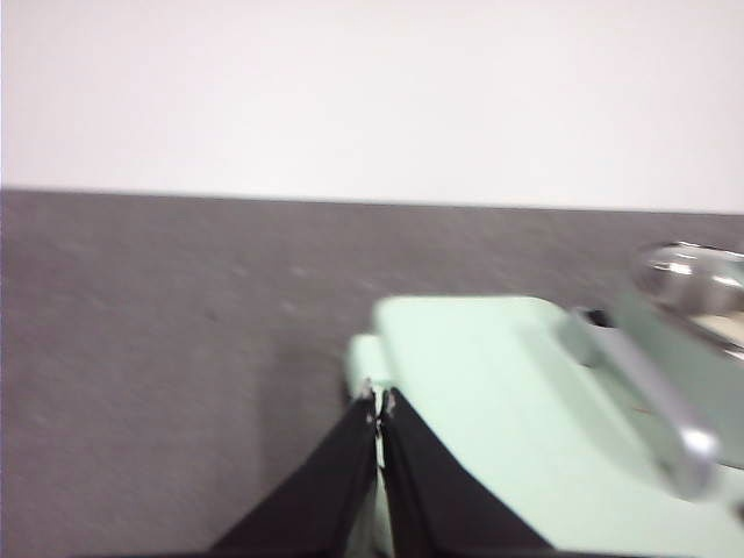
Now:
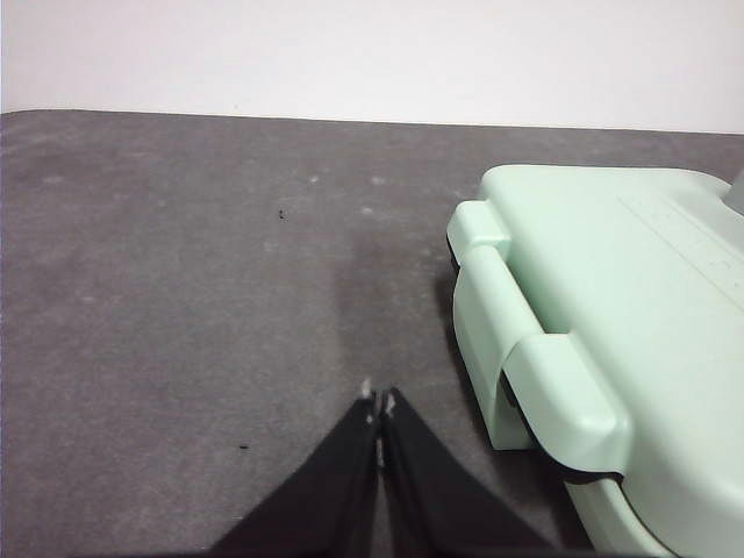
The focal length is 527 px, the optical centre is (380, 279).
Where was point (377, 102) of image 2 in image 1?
[300, 184]
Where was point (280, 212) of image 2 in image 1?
[211, 312]
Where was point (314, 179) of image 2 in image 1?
[241, 272]
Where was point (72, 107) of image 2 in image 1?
[6, 188]
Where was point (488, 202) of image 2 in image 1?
[377, 340]
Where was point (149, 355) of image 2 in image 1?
[99, 475]
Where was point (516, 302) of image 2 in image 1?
hidden
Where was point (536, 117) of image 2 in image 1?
[440, 197]
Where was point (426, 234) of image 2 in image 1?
[336, 331]
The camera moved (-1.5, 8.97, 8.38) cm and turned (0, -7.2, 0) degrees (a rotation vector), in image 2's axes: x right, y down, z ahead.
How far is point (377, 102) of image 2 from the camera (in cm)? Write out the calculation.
In image 1: (300, 184)
Lens distortion: small
Corrected for the turn = (300, 184) rotated by (0, 7.2, 0) degrees = (367, 185)
Disparity in y = 185 - 102 = 83 px
Pixels from centre = 185 - 279 = -94 px
Depth = (focal length * move down - pixels from centre * move ahead) / disparity = (527 * 8.97 - (-94) * 8.38) / 83 = (4727.19 - (-787.72)) / 83 = 5514.91 / 83 = 66.4 cm
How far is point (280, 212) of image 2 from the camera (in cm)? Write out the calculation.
In image 1: (211, 312)
Lens distortion: small
Corrected for the turn = (211, 312) rotated by (0, 7.2, 0) degrees = (282, 311)
Disparity in y = 311 - 212 = 99 px
Pixels from centre = 311 - 279 = 32 px
Depth = (focal length * move down - pixels from centre * move ahead) / disparity = (527 * 8.97 - 32 * 8.38) / 99 = (4727.19 - 268.16) / 99 = 4459.03 / 99 = 45.0 cm
